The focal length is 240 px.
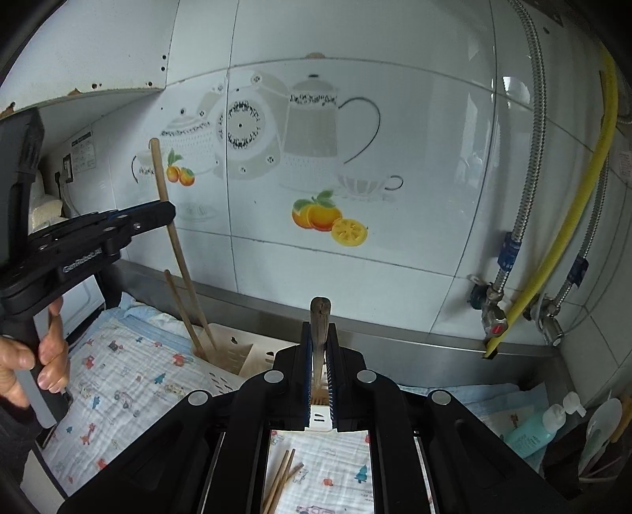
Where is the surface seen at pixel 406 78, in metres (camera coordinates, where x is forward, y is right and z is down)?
(0.191, 0.100, -0.208)

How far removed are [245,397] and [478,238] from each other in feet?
1.026

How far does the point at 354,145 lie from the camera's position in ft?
0.815

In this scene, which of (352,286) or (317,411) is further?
(352,286)

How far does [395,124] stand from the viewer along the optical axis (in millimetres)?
223

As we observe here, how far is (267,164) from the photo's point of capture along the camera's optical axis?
0.284 meters

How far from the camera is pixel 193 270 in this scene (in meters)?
0.415

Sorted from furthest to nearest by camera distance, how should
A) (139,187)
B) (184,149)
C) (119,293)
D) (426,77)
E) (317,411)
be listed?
1. (119,293)
2. (139,187)
3. (184,149)
4. (317,411)
5. (426,77)

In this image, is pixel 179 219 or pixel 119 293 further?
pixel 119 293

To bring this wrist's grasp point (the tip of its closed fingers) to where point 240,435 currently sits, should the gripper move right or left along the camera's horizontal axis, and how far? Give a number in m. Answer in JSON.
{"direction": "left", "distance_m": 0.019}

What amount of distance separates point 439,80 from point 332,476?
0.515m

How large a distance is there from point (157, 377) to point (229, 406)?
42.1 cm

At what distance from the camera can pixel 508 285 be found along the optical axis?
27.3 centimetres

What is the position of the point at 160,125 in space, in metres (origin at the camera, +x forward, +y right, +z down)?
(0.280, -0.249, -0.229)

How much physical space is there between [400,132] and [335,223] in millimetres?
139

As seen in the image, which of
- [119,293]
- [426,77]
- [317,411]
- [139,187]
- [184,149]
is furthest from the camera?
[119,293]

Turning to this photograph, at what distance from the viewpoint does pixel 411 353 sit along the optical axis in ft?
1.140

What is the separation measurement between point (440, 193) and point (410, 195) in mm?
37

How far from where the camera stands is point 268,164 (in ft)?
0.931

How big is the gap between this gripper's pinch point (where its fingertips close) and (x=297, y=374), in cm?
5.2

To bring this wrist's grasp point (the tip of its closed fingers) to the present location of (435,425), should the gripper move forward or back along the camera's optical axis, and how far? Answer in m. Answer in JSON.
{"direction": "back", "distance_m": 0.079}

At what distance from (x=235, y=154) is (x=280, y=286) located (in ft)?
0.685

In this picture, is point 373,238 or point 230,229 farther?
point 230,229

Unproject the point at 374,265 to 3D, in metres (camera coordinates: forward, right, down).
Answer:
(0.319, 0.079, -0.004)

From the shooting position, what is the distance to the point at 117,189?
368mm

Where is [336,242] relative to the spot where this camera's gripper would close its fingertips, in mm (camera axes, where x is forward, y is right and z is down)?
(188, 27, -72)

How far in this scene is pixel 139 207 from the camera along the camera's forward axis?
140 mm
